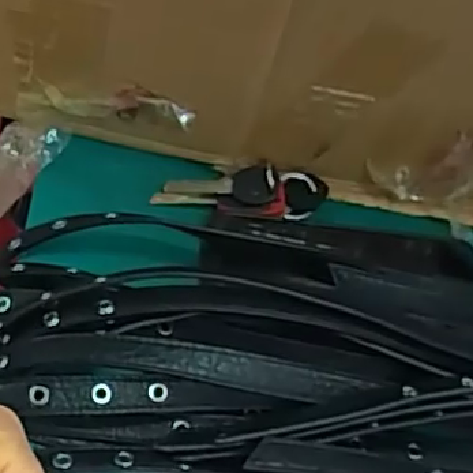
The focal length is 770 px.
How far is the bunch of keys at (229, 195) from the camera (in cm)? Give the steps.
Endpoints: (167, 181), (325, 201)
Physical span ≈ 9.9 cm
Span in the image = √((325 − 167)² + (201 − 181)²) = 159 px
Distance from the camera = focal length × physical span / span in the image = 770 × 9.9 / 159 = 47.9 cm
